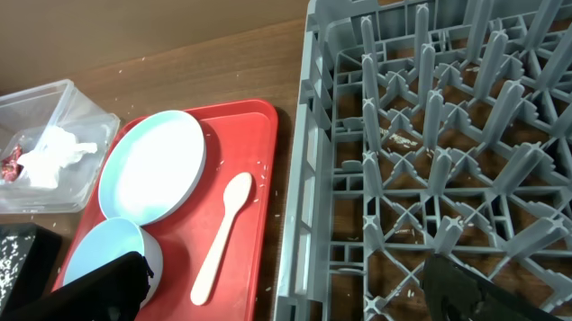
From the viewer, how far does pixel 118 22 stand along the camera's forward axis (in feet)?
1.769

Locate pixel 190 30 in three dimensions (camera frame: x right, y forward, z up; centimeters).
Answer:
(-17.6, 53.4, 24.1)

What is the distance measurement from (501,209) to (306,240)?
16.9 centimetres

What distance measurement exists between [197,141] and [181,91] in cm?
13.9

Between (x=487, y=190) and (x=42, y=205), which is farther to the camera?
(x=42, y=205)

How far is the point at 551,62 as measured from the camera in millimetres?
257

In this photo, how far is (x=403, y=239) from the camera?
267 mm

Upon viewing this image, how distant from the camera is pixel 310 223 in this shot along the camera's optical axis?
0.247 metres

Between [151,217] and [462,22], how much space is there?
0.462 metres

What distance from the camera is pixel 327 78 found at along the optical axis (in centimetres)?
34.6

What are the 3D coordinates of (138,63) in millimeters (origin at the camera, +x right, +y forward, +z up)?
(-308, 603, 203)

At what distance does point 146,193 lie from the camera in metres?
0.418

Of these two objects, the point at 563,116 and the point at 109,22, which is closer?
the point at 563,116

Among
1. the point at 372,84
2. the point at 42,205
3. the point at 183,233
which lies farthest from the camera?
the point at 42,205

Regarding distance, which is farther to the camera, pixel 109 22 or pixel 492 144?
pixel 109 22

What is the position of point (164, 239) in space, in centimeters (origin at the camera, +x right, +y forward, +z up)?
(-15.6, 37.2, -10.2)

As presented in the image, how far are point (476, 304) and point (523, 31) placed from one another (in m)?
0.365

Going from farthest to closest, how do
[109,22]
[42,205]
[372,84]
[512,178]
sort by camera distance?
[109,22], [42,205], [372,84], [512,178]

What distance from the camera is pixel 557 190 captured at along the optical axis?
0.792 ft

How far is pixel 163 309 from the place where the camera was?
0.328m

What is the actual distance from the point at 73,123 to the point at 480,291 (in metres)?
0.537

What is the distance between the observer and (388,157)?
300 mm

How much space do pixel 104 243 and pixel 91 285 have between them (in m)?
0.366
